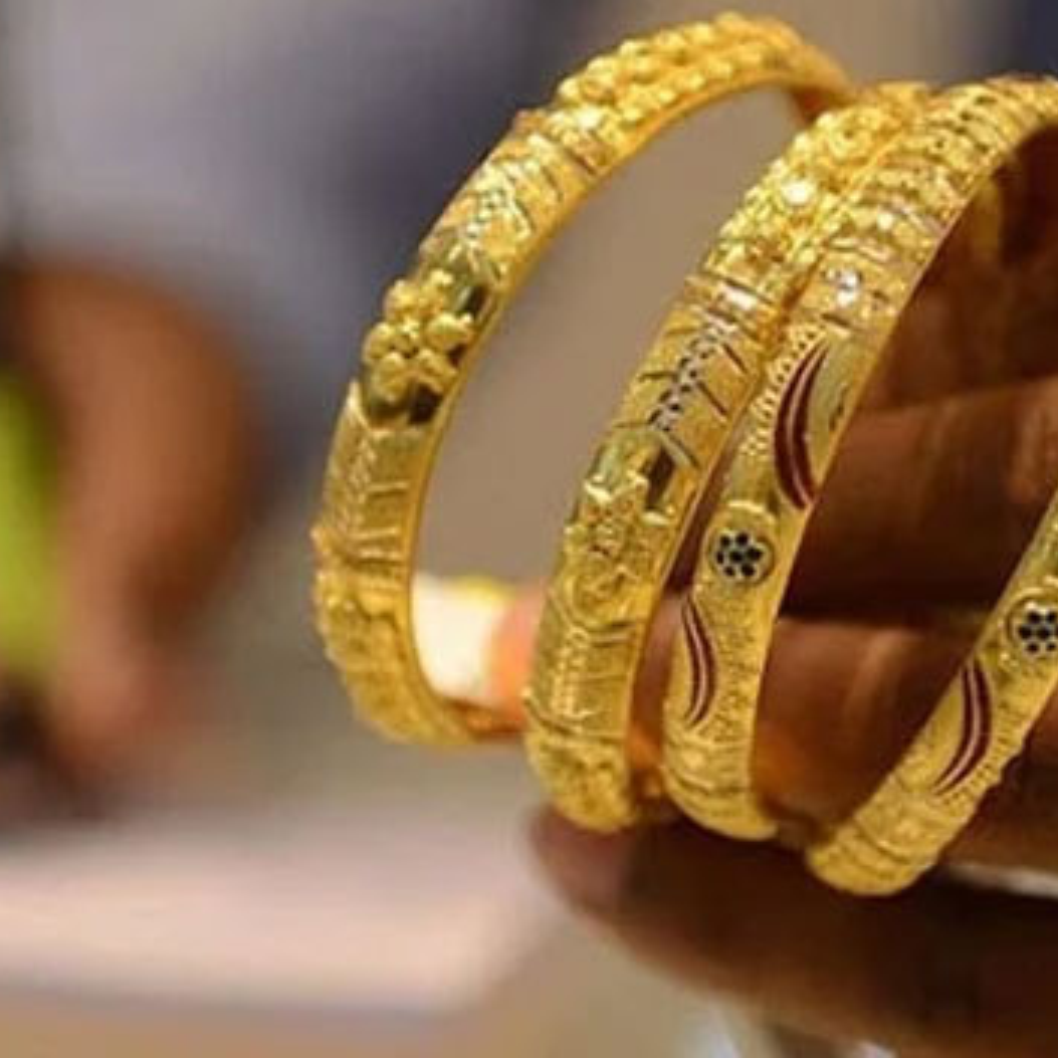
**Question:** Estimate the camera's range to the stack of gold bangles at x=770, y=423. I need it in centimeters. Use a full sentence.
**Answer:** Along the camera's viewing axis, the stack of gold bangles at x=770, y=423 is 38.4 centimeters out.

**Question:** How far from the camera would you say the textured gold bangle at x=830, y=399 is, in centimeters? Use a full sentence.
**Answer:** The depth of the textured gold bangle at x=830, y=399 is 38.3 centimeters.

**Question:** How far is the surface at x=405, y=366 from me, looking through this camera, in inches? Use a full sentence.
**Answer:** The z-distance from the camera to the surface at x=405, y=366 is 15.6 inches.

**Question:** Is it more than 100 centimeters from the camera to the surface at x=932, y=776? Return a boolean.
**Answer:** false

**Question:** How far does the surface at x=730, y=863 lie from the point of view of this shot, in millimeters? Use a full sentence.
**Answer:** From the viewpoint of this photo, the surface at x=730, y=863 is 427 millimeters away.

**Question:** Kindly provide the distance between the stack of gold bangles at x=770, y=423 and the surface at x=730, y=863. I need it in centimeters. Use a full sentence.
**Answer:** The segment joining the stack of gold bangles at x=770, y=423 and the surface at x=730, y=863 has a length of 5.8 centimeters.

